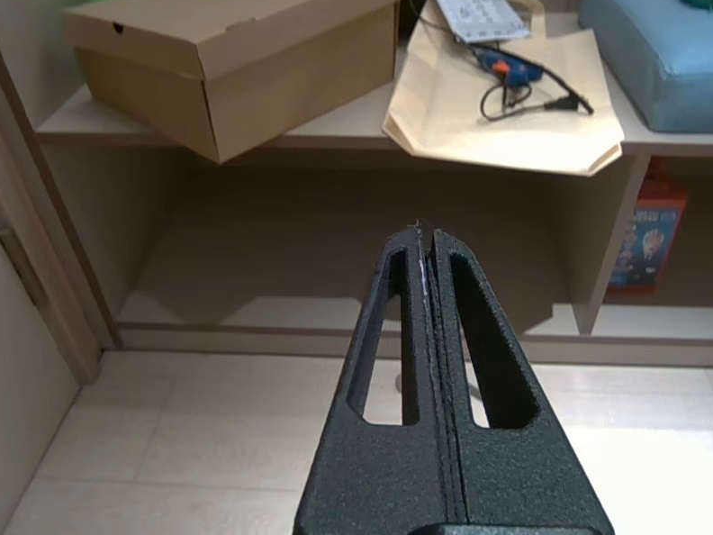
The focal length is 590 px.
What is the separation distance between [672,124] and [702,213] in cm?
50.9

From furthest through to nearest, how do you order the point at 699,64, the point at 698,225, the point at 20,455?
the point at 698,225 > the point at 20,455 > the point at 699,64

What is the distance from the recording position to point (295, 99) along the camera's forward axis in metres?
0.730

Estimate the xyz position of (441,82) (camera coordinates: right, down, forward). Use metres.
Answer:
(0.119, -0.260, 0.823)

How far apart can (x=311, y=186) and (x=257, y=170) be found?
14.9 centimetres

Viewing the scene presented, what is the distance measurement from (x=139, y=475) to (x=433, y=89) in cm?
68.1

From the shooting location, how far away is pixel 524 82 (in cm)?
79.6

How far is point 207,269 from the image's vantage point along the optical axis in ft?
3.468

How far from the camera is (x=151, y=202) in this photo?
109.0cm

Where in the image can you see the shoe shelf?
[365,257]

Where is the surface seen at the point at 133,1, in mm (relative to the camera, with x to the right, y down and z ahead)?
(-285, -341, 760)

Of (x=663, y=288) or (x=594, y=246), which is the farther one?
(x=663, y=288)

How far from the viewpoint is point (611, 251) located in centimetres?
81.5

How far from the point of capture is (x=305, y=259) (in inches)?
41.82

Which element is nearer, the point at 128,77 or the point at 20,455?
the point at 128,77

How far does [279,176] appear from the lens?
1.268 m

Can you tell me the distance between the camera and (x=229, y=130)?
2.207 feet

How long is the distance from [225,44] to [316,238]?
52.2 centimetres
